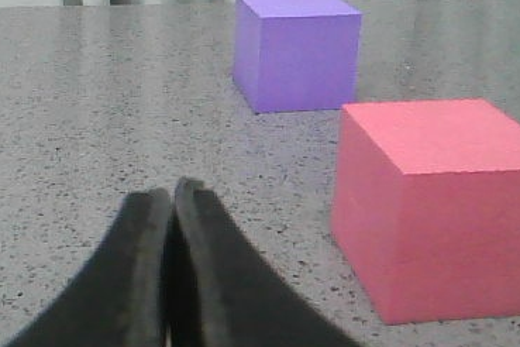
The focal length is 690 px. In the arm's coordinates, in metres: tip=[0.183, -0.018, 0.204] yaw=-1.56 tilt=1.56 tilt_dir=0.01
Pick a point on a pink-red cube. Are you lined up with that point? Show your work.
Pink-red cube: pixel (454, 198)
Spot straight below the gripper: (166, 276)
Gap right in the picture ≈ 0.097 m
Gap up in the picture ≈ 0.104 m
Picture right, in the arm's axes = (cos(yaw), sin(yaw)) = (cos(-1.56), sin(-1.56)) = (0.011, -1.000)
Picture up, in the arm's axes = (-sin(yaw), cos(yaw)) = (1.000, 0.011)
Move = gap right · picture right + gap up · picture up = 0.097 · (0.011, -1.000) + 0.104 · (1.000, 0.011) = (0.105, -0.096) m
New position = tip + move = (0.183, -0.018) + (0.105, -0.096) = (0.288, -0.114) m
Length of the move = √(0.105² + (-0.096)²) = 0.142 m
Lined up (within 0.02 m)? 0.142 ≥ 0.02, so no
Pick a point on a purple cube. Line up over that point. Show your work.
Purple cube: pixel (298, 37)
Spot straight below the gripper: (166, 276)
Gap right in the picture ≈ 0.081 m
Gap up in the picture ≈ 0.288 m
Picture right, in the arm's axes = (cos(yaw), sin(yaw)) = (cos(-1.56), sin(-1.56)) = (0.011, -1.000)
Picture up, in the arm's axes = (-sin(yaw), cos(yaw)) = (1.000, 0.011)
Move = gap right · picture right + gap up · picture up = 0.081 · (0.011, -1.000) + 0.288 · (1.000, 0.011) = (0.289, -0.078) m
New position = tip + move = (0.183, -0.018) + (0.289, -0.078) = (0.472, -0.096) m
Length of the move = √(0.289² + (-0.078)²) = 0.299 m
Lined up before moving (within 0.02 m)? 0.299 ≥ 0.02, so no
